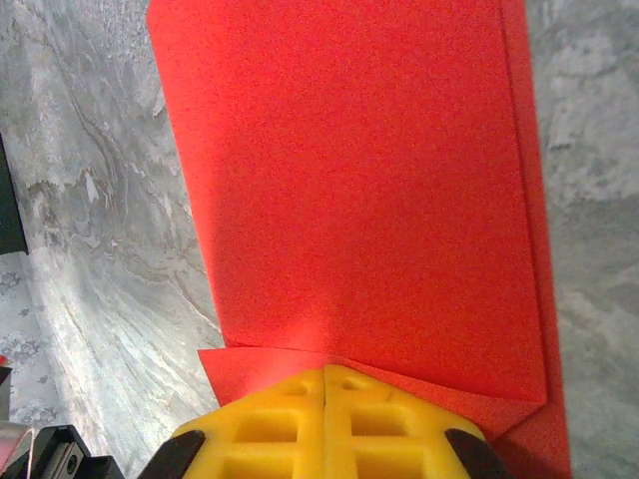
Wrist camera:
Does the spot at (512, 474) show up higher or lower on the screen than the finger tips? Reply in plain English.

The spot at (512, 474) is lower in the picture.

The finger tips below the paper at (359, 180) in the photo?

Yes.

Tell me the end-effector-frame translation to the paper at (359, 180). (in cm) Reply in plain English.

To get to the paper at (359, 180): 0.6 cm right, 5.0 cm up and 0.3 cm forward.

